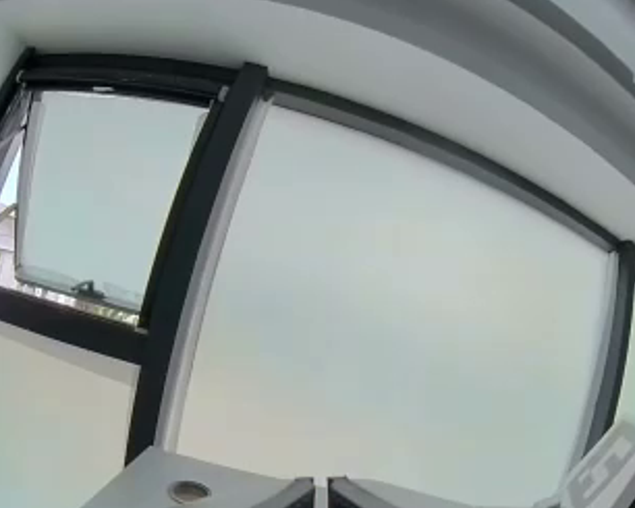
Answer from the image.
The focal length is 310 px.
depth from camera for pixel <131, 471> Approx. 35 centimetres.
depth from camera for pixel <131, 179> Approx. 101 centimetres.
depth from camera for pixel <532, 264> Approx. 104 centimetres.
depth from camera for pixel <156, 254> Approx. 81 centimetres.
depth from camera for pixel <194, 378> Approx. 81 centimetres.
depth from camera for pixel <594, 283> Approx. 109 centimetres.
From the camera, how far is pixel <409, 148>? Approx. 105 centimetres.
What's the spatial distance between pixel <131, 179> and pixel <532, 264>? Approx. 146 centimetres.
